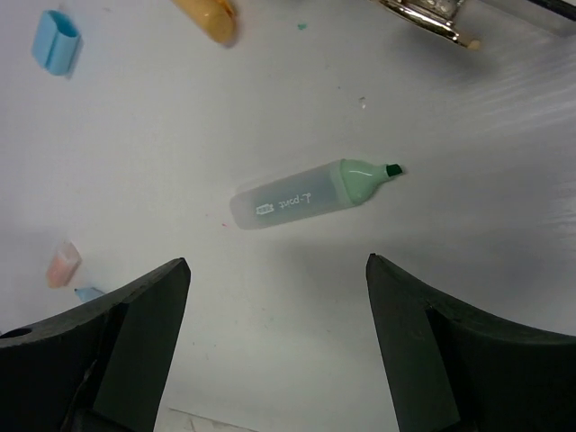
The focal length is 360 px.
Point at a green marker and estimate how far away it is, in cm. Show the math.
Location: (345, 184)
Edge pixels: (311, 169), (322, 213)
Size in the image = sqrt((322 - 311)**2 + (213 - 169)**2) = 45 px
Physical size ~ 2.4 cm
Depth = focal length * physical size / size in the image = 360 * 2.4 / 45 = 19.2 cm
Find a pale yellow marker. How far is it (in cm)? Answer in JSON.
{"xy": [214, 15], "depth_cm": 16.2}
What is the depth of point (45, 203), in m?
0.378
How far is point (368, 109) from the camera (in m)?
0.160
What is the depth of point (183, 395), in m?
0.377
